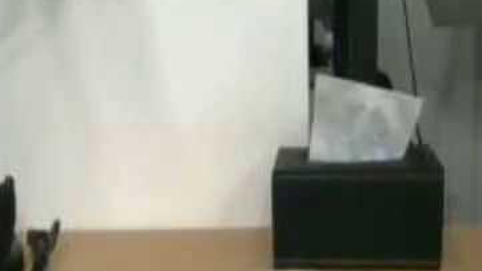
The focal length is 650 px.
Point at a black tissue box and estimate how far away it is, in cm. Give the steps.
Position in the image: (341, 214)
Edge pixels: (273, 207), (442, 207)
Span in the image = 442 - 273 = 169 px
True span ≈ 19.3 cm
Distance = focal length · true span / span in the image = 650 · 19.3 / 169 = 74.2 cm
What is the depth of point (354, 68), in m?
1.014
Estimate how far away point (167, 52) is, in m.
0.922
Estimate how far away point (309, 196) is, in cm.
76.3
